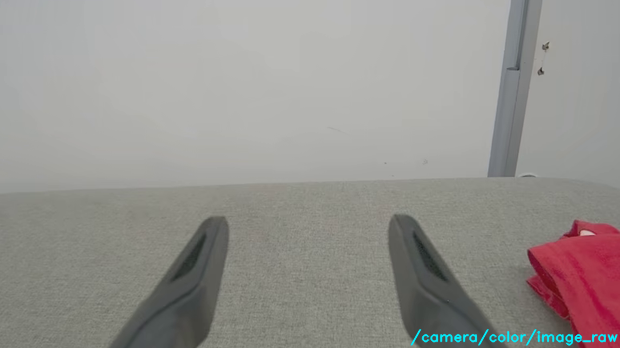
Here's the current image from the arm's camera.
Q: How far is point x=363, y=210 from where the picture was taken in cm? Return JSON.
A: {"value_cm": 41.3}
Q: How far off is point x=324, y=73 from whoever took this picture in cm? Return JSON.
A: {"value_cm": 61.0}
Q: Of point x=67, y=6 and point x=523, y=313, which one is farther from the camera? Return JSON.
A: {"value": "point x=67, y=6"}
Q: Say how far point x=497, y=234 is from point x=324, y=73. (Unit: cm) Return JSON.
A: {"value_cm": 35.3}
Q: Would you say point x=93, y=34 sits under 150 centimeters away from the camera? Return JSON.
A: {"value": true}
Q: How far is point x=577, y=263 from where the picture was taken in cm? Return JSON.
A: {"value_cm": 26.4}
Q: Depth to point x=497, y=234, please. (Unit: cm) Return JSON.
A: {"value_cm": 36.8}
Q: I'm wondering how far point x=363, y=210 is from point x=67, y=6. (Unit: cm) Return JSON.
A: {"value_cm": 53.0}
